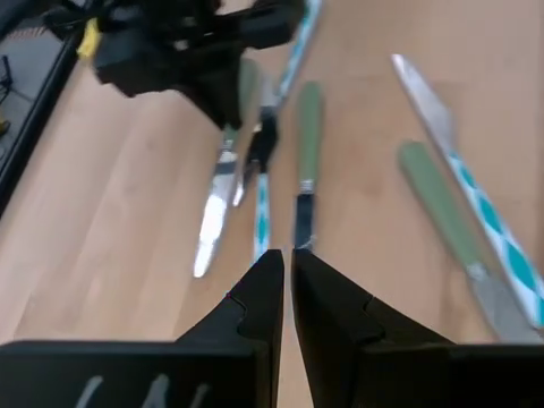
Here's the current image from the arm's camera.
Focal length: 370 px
**Question:** I want to know how far point (278,289) is from the camera.
**Answer:** 79 mm.

**Question:** please estimate depth for point (292,239)
**Answer:** 280 mm.

**Question:** What distance separates point (484,119) from the camera?
**Answer:** 267 mm.

**Question:** Is point (101,34) more distant from the camera than 200 mm? True or false?
**Answer:** True.

**Question:** Depth estimate for point (198,44), please.
**Answer:** 241 mm.

**Question:** What's the depth to point (3,64)?
**Answer:** 2654 mm.

**Question:** So how far away from us is point (134,288) in this picture?
**Answer:** 318 mm.

**Question:** Straight-line distance, point (198,44) to point (278,289)?
**Answer:** 210 mm.

